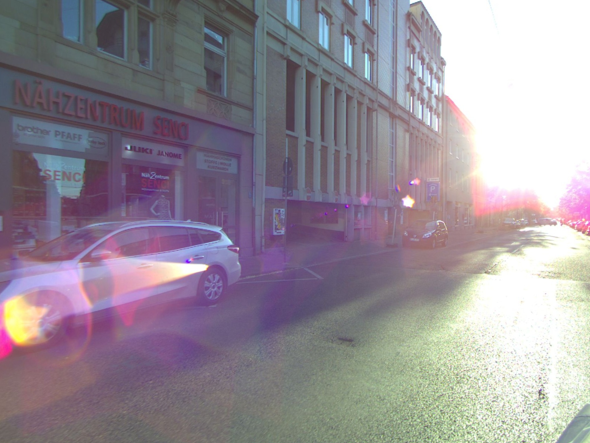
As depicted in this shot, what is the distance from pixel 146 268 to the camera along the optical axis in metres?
5.49

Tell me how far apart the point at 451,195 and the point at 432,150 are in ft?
24.5

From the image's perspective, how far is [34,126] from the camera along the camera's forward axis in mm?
8325

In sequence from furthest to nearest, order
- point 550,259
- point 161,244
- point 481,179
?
point 481,179 → point 550,259 → point 161,244

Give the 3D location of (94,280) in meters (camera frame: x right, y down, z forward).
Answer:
(-2.59, 0.72, 4.85)

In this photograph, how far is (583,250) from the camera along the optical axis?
55.7 feet

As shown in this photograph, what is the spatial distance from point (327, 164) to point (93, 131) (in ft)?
38.0

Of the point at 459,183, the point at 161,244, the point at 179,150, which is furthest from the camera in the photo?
the point at 459,183

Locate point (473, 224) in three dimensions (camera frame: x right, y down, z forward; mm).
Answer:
(24029, 318, 49626)

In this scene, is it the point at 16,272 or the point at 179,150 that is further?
the point at 179,150

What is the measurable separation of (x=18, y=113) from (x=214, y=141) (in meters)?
5.38

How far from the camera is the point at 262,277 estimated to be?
9.53 meters

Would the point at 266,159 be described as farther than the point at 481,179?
No

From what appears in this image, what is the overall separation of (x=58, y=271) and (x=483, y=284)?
776 centimetres

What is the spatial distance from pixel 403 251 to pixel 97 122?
1280 centimetres

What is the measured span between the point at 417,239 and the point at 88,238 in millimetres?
17365

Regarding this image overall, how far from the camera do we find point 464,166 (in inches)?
1745

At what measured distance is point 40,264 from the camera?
4.50m

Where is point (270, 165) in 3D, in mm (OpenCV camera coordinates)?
(-968, -2152, 14862)

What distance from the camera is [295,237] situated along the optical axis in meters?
20.3

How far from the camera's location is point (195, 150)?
1186 centimetres

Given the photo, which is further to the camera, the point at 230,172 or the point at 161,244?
the point at 230,172

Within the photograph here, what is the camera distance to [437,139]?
3482cm
